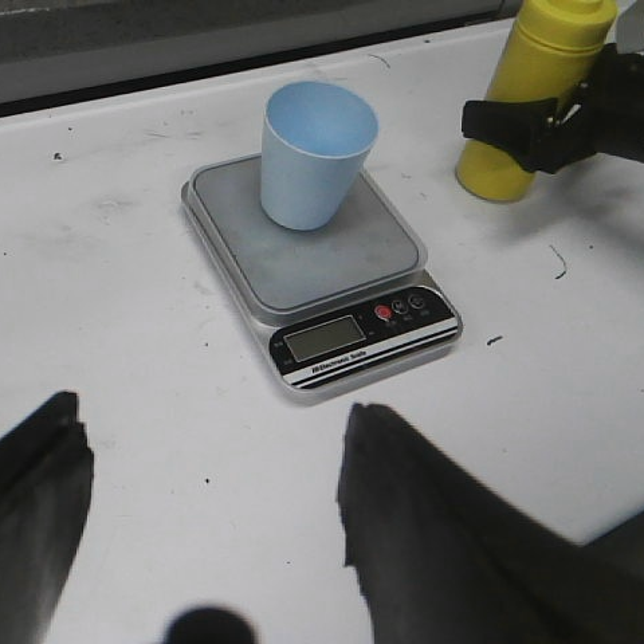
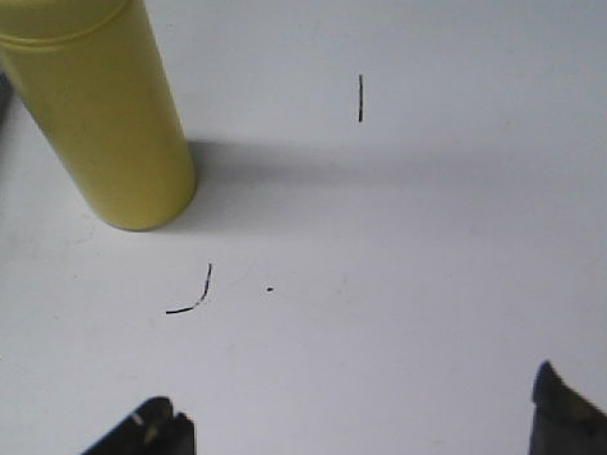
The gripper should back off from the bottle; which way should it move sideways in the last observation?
Right
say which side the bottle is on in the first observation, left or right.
Right
